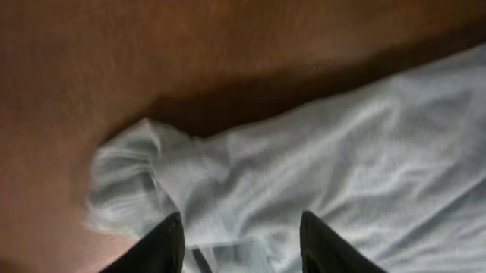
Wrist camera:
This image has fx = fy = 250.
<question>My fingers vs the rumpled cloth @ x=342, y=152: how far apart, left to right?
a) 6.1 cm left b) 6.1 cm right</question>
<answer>b)</answer>
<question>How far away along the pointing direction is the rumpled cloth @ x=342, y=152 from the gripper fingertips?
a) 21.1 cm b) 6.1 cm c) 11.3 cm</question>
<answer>b)</answer>
